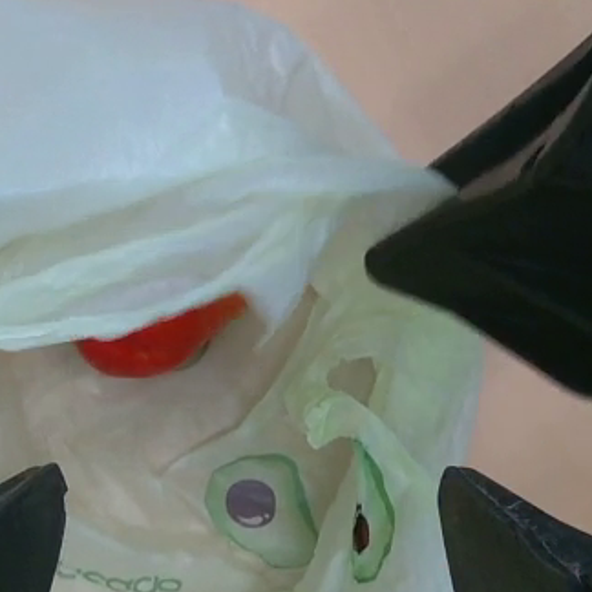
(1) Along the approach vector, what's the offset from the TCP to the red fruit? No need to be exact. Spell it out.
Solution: eleven centimetres
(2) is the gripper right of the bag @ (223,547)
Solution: yep
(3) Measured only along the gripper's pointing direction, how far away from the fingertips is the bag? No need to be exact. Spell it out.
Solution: six centimetres
